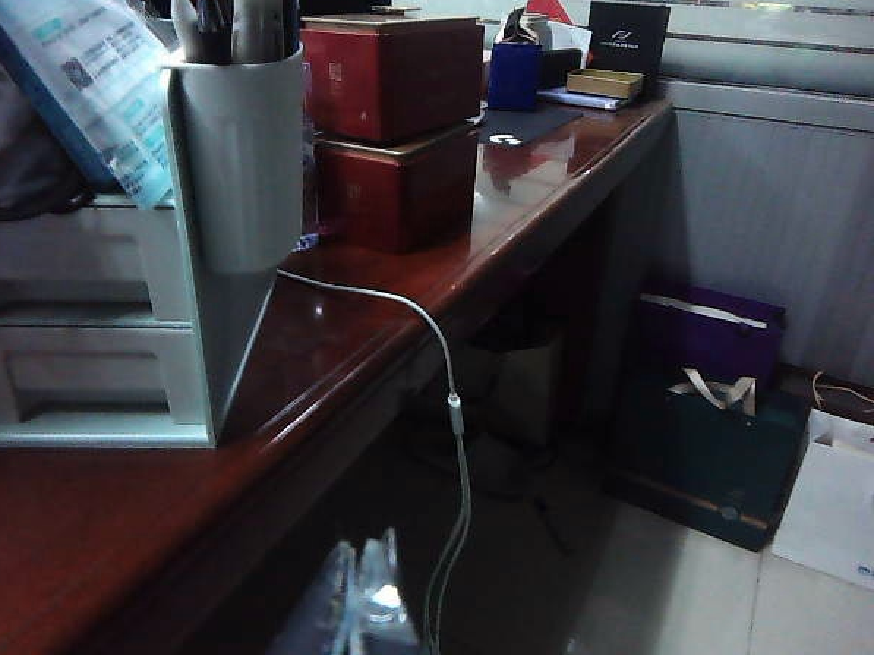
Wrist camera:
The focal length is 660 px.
* **the grey drawer organizer near 68,334 z-depth:** 325 millimetres
* **sideways offset of the grey drawer organizer near 68,334 from fingertips:** 163 millimetres left
